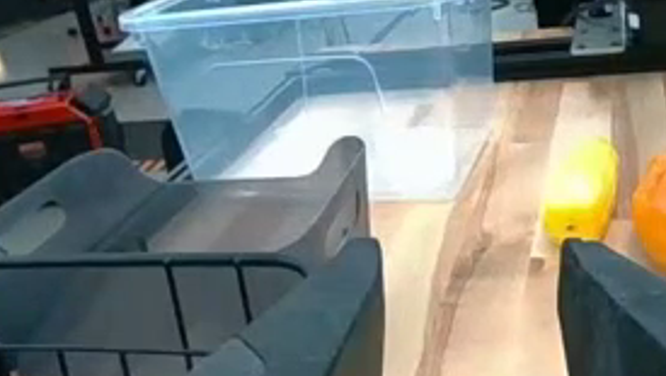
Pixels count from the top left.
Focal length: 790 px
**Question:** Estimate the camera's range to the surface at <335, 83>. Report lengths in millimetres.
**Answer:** Approximately 523 millimetres.

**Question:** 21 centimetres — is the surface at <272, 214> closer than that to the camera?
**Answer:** No

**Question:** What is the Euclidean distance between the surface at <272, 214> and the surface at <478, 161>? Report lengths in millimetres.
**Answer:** I'd say 181 millimetres.

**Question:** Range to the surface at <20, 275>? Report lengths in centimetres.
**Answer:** About 39.1 centimetres from the camera.

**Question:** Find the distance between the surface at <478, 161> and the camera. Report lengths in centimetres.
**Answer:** Roughly 59.0 centimetres.

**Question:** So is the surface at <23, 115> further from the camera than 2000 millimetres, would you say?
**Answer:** Yes

